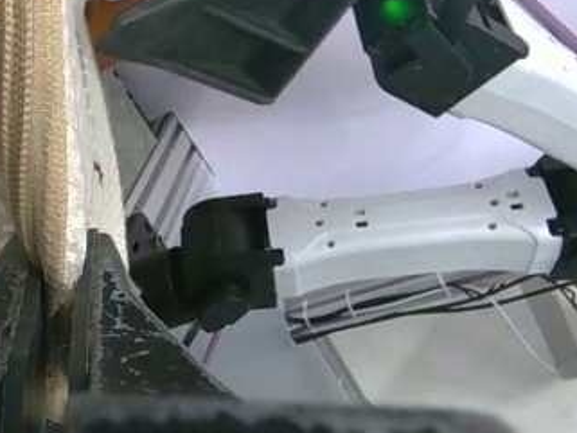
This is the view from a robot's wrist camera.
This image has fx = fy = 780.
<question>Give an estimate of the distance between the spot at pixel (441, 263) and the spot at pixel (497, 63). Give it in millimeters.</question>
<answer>203</answer>
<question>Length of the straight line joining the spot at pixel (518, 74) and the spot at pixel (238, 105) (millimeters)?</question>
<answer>469</answer>
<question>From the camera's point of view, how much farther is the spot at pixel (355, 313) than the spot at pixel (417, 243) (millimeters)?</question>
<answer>320</answer>
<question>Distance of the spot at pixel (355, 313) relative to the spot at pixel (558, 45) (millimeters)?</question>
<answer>482</answer>
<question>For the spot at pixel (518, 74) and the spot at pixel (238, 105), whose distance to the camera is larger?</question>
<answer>spot at pixel (238, 105)</answer>
